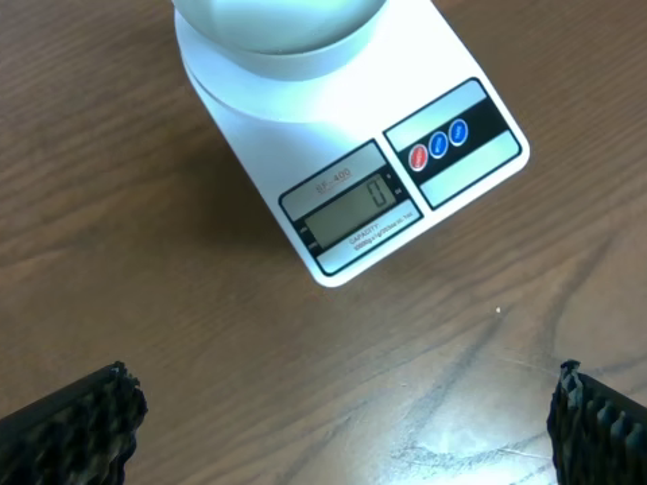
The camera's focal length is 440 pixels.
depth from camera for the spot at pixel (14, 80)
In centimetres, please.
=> 30.2 centimeters.
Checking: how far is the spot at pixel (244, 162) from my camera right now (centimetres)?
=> 25.8 centimeters.
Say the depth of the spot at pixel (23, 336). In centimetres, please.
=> 27.6 centimeters.
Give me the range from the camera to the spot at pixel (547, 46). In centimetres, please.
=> 27.9 centimeters.
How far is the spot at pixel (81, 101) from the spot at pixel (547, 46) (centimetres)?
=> 31.0 centimeters.
